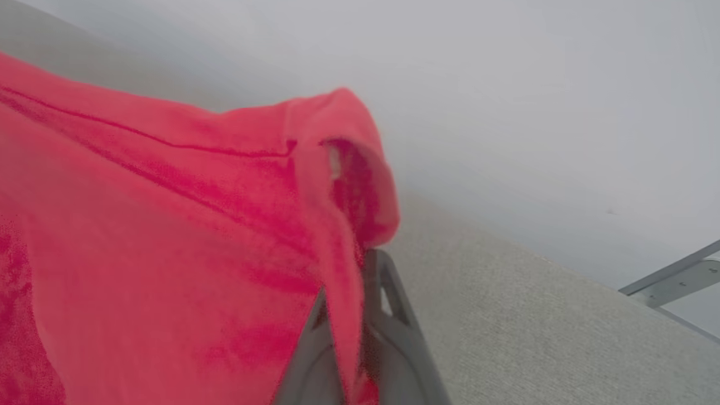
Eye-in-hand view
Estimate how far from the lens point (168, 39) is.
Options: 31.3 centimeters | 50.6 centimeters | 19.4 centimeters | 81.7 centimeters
50.6 centimeters
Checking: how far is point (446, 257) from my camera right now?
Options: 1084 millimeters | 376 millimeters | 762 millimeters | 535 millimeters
376 millimeters
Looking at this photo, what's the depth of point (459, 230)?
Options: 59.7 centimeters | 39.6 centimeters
39.6 centimeters
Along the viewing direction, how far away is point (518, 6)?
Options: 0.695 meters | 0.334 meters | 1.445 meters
0.334 meters
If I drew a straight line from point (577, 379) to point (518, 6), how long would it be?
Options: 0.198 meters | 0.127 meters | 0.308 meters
0.308 meters
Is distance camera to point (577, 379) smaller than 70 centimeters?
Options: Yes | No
Yes
